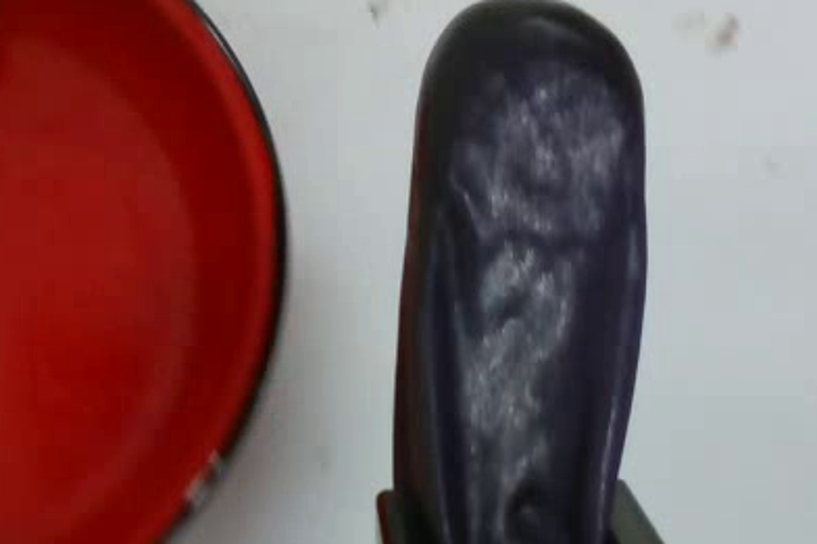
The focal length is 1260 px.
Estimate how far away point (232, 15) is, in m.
0.390
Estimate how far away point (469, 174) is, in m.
0.171
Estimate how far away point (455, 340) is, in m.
0.171
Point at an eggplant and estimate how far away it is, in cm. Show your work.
Location: (524, 311)
Edges: (400, 322), (639, 342)
Size in pixels = sqrt((639 - 400)^2 + (342 - 322)^2) = 240 px
True size: about 3.3 cm
Distance = focal length * true size / size in pixels = 1260 * 3.3 / 240 = 17.3 cm
